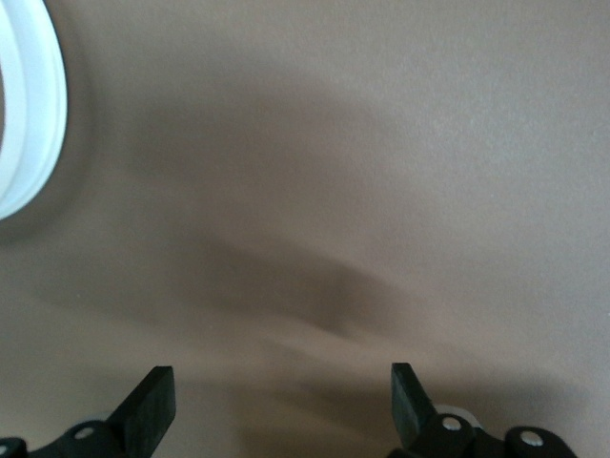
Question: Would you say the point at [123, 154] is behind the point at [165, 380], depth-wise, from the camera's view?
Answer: yes

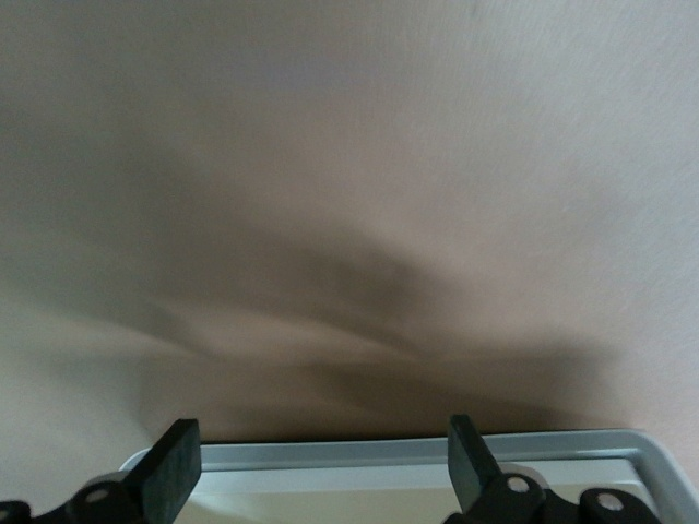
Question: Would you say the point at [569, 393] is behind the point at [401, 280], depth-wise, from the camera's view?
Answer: yes

